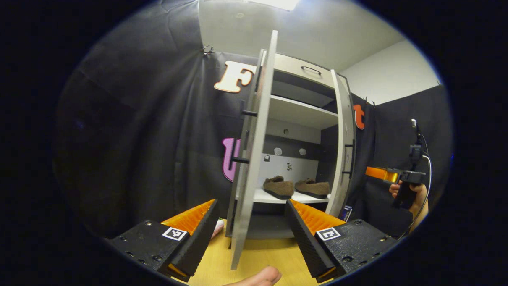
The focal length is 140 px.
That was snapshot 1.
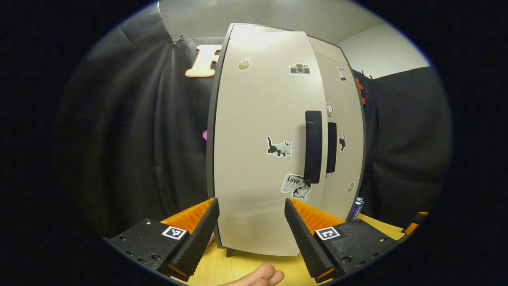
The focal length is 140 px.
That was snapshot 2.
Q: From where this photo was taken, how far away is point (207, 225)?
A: 9 centimetres
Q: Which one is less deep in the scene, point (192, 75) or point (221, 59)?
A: point (221, 59)
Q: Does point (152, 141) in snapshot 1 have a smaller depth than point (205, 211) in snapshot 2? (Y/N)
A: N
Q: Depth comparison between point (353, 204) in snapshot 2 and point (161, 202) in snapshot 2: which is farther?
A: point (161, 202) in snapshot 2
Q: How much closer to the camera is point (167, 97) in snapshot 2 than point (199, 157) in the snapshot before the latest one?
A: 16 centimetres
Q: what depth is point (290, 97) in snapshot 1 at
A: 76 centimetres
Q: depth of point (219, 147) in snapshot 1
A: 77 centimetres
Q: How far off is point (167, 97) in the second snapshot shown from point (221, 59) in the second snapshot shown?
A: 46 centimetres
